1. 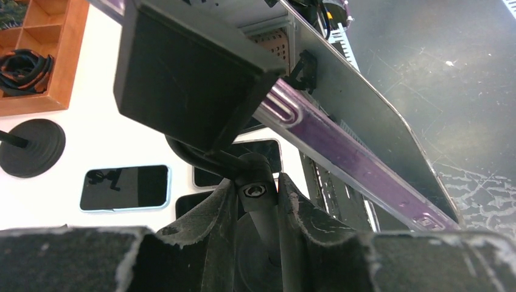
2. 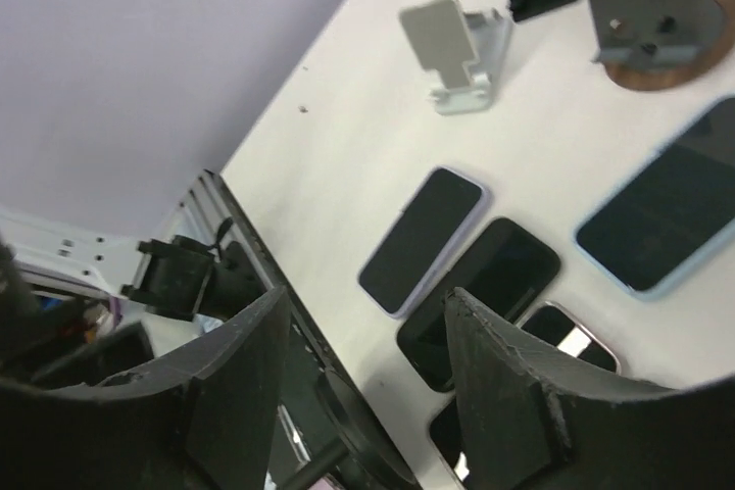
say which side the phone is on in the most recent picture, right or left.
right
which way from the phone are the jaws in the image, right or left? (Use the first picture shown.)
right
